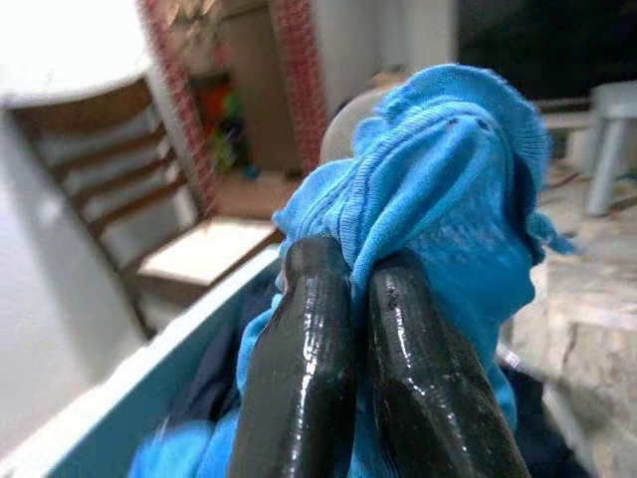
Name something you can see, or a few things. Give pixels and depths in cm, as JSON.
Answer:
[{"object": "blue cloth", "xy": [448, 169], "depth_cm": 9.4}]

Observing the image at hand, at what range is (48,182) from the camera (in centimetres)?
97.2

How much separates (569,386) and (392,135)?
1173 mm

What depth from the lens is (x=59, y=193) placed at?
3.259ft

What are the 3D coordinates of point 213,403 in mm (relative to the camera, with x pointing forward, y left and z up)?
(328, 88, -135)

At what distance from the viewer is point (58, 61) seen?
38.12 inches

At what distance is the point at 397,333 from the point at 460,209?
0.155 feet

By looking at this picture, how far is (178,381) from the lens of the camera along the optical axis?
0.379 m

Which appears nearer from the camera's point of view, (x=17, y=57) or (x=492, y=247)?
(x=492, y=247)

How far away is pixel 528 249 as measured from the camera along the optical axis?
0.117 metres

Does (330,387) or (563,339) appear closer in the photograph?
(330,387)

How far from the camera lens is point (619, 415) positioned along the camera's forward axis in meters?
0.938

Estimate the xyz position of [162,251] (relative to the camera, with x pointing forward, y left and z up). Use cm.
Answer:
(100.5, 39.5, -3.2)

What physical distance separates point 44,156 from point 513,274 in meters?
1.108

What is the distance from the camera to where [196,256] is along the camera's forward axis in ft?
3.161

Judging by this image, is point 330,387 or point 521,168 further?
point 521,168

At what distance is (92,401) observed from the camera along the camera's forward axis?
331mm
